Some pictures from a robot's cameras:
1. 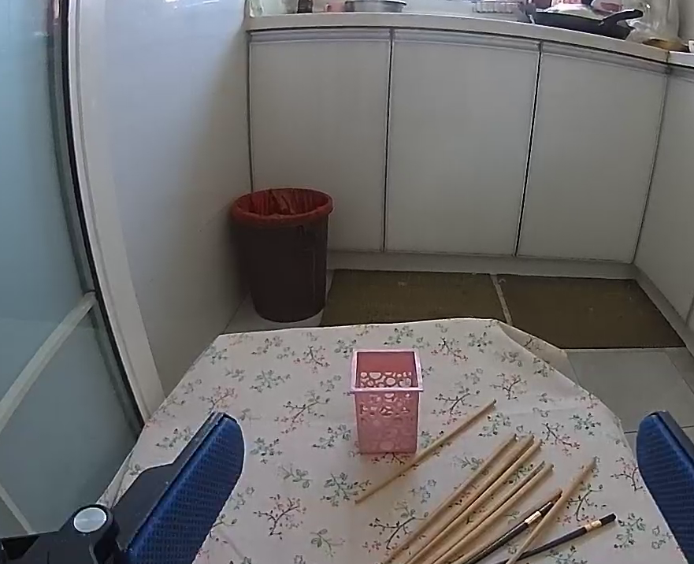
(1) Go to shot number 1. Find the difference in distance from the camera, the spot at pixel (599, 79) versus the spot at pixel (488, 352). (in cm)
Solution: 44.0 cm.
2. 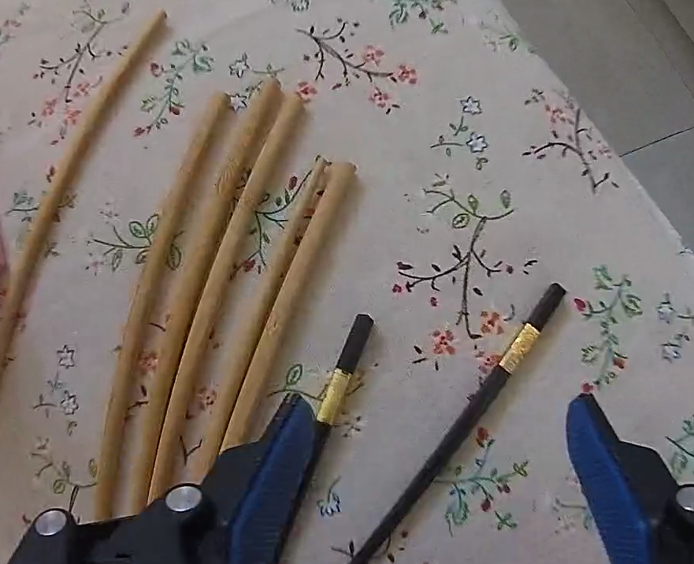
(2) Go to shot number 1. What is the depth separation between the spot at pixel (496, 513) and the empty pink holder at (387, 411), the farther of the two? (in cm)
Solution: 6.9 cm.
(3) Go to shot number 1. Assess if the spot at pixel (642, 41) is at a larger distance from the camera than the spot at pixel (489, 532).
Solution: Yes.
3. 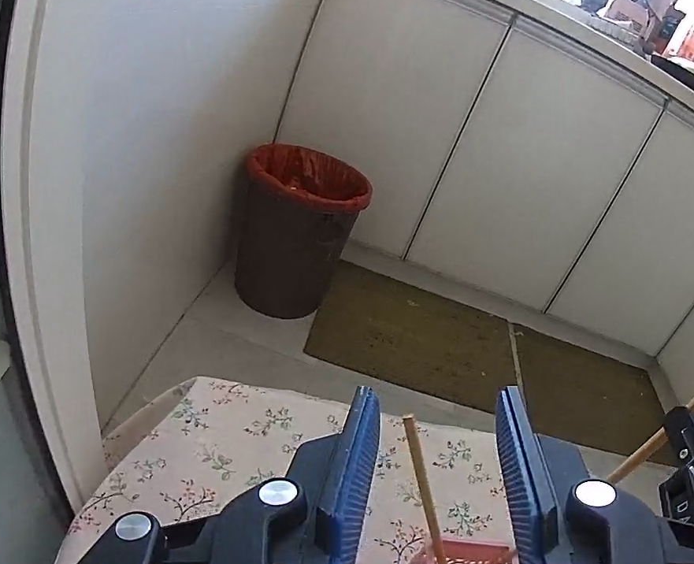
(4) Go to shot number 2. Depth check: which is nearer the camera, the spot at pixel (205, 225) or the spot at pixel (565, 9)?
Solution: The spot at pixel (205, 225).
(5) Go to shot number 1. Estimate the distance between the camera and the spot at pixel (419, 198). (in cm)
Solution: 138.6 cm.
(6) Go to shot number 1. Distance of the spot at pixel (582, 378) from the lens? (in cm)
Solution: 103.2 cm.
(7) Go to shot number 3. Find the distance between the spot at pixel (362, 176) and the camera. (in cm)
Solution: 103.2 cm.
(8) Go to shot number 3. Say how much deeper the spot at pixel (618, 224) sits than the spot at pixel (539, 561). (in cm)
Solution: 98.7 cm.
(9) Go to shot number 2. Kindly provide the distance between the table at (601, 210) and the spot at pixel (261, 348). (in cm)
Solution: 15.3 cm.
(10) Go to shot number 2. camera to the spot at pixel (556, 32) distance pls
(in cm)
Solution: 51.7 cm.
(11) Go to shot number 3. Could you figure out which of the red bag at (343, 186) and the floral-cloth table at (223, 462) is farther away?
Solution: The red bag.
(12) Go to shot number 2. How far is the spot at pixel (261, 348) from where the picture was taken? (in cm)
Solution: 17.4 cm.
